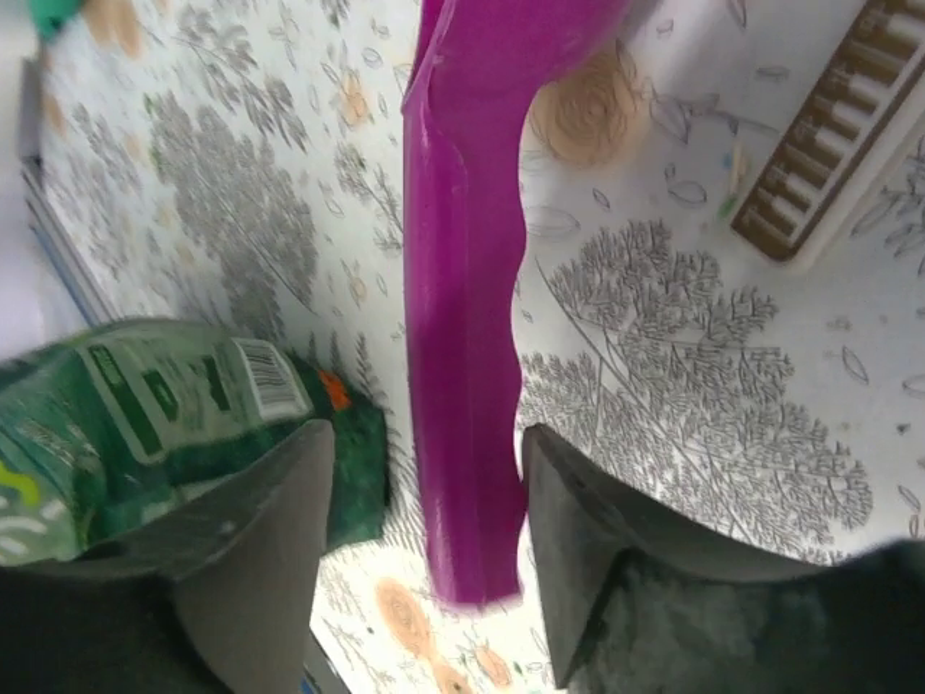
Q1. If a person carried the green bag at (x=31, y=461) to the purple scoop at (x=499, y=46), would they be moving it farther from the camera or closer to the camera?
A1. Closer

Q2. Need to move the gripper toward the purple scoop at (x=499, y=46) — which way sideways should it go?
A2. Right

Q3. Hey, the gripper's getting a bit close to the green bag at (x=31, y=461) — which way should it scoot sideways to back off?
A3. Right

